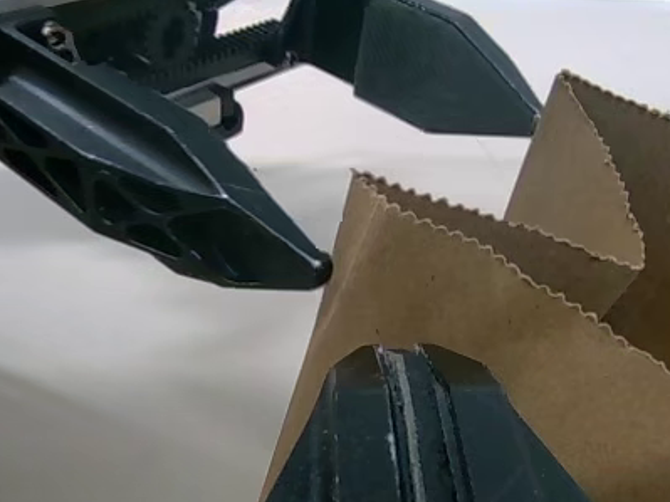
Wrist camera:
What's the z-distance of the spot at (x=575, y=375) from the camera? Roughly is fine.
3 in from the camera.
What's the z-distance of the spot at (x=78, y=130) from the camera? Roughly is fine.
4 in from the camera.
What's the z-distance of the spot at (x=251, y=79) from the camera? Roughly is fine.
7 in from the camera.
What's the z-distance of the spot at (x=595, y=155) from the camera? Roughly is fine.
5 in from the camera.
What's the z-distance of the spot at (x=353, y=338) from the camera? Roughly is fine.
4 in from the camera.
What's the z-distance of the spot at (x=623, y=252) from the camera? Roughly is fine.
4 in from the camera.
